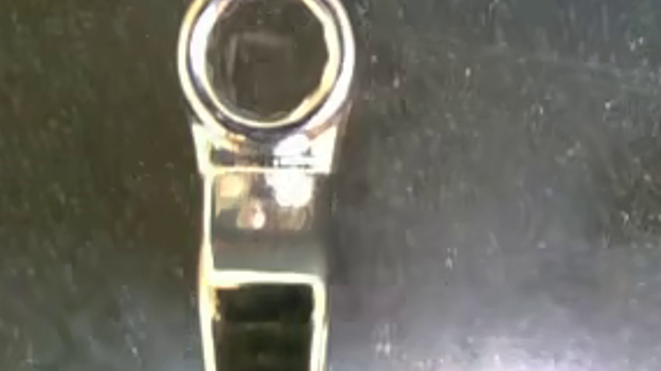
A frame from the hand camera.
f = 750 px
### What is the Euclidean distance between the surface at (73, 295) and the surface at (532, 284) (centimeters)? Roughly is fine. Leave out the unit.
13

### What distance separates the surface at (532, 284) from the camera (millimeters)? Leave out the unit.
222

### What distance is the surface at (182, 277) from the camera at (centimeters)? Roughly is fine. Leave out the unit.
22

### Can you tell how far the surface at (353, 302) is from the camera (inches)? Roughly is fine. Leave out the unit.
9

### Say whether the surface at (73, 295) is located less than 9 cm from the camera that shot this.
no

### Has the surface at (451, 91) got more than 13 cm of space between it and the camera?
yes

